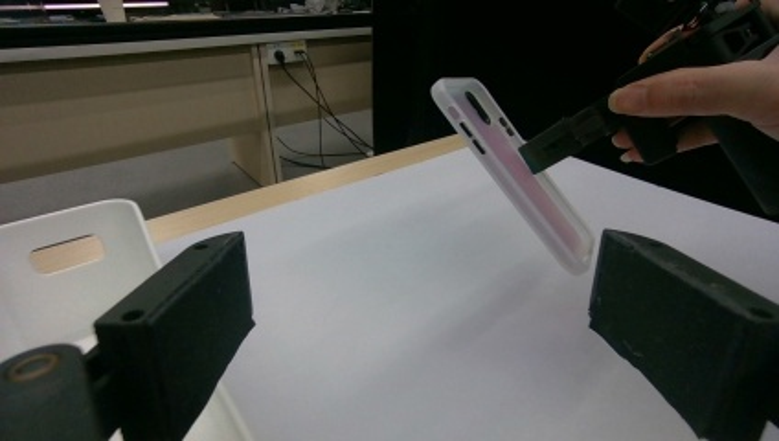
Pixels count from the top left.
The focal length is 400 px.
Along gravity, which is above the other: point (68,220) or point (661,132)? point (661,132)
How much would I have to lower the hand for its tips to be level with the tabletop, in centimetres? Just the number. 17.2
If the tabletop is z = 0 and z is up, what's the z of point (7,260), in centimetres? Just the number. 7.8
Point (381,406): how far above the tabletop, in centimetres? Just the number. 0.0
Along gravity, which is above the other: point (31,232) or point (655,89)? point (655,89)
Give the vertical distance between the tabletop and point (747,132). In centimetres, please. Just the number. 16.9
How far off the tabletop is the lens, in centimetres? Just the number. 23.8
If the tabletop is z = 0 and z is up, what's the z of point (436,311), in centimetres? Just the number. 0.0
